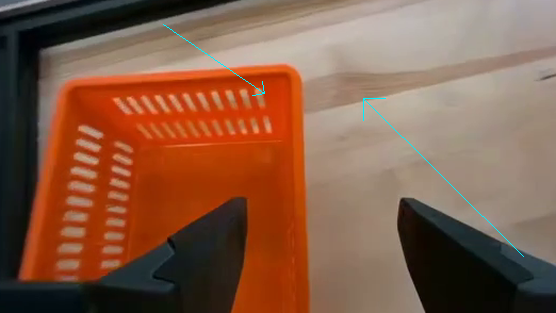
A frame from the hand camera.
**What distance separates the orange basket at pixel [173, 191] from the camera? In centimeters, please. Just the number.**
20.2

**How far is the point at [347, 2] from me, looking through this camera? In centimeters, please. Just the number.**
22.7

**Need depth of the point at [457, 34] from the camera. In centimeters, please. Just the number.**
20.9

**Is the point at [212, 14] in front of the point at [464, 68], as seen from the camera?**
No

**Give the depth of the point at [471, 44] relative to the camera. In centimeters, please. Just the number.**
20.6

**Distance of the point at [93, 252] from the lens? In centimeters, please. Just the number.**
17.2

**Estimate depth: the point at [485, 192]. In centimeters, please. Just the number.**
18.1

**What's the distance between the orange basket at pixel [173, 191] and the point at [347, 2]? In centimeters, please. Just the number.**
16.5

